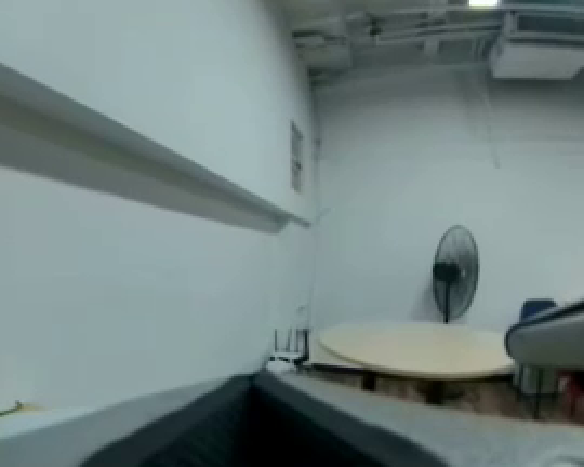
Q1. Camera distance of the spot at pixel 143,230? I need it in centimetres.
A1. 108.6

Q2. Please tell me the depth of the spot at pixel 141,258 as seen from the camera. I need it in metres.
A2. 1.073

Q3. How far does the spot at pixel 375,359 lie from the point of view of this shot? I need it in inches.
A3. 48.6

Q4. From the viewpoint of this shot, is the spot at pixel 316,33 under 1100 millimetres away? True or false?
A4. false

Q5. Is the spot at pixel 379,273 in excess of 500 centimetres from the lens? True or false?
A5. false

